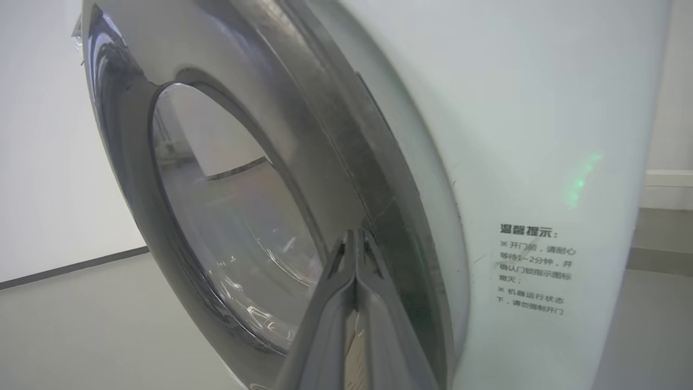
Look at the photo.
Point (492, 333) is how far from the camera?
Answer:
around 12.9 cm
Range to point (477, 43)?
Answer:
around 9.1 cm
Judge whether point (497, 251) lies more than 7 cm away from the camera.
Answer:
yes
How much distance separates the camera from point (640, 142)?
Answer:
around 7.6 cm
